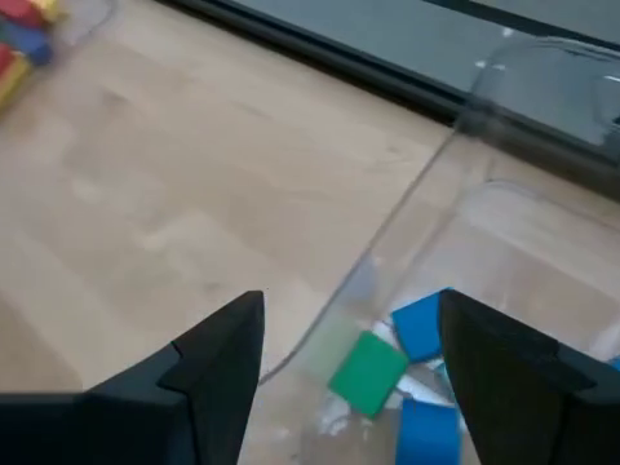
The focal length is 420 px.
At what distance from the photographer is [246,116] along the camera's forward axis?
352mm

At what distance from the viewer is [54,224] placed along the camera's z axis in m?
0.338

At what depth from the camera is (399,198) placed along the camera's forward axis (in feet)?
0.968

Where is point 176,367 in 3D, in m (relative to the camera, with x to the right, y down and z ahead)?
(-0.021, 0.021, 0.066)

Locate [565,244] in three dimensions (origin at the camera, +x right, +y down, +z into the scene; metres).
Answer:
(0.161, 0.008, 0.260)

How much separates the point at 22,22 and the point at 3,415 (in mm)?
519

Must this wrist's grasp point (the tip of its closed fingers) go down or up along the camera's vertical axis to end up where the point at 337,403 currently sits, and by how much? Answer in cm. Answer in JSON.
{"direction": "down", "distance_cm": 8.1}

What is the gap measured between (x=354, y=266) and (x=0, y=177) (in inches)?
12.84

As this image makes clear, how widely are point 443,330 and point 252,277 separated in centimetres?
20.1

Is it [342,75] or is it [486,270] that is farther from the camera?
[342,75]

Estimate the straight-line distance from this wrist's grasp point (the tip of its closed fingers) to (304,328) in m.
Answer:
0.165

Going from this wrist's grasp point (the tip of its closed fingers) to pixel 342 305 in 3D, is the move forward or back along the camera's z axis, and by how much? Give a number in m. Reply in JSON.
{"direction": "forward", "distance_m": 0.161}

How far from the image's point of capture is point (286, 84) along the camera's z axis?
35.9cm

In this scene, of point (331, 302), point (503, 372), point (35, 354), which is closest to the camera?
point (503, 372)

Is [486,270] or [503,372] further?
[486,270]

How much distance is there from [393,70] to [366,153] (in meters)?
0.069

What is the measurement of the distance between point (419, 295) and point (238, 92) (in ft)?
0.761

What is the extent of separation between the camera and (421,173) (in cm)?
30.0

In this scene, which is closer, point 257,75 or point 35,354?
point 35,354

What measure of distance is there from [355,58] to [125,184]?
0.213m

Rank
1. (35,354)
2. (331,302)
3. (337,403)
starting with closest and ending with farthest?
(337,403), (331,302), (35,354)

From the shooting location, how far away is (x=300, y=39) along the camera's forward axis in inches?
14.04

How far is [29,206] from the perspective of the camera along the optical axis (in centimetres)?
35.2

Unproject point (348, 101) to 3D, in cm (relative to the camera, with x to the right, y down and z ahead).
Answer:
(3.1, -10.7, 34.0)

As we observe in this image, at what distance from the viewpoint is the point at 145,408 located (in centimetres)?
4.6

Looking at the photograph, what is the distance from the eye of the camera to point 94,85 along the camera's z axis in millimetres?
402

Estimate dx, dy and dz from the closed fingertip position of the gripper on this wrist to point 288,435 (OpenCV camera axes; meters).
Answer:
(-0.024, 0.099, 0.133)
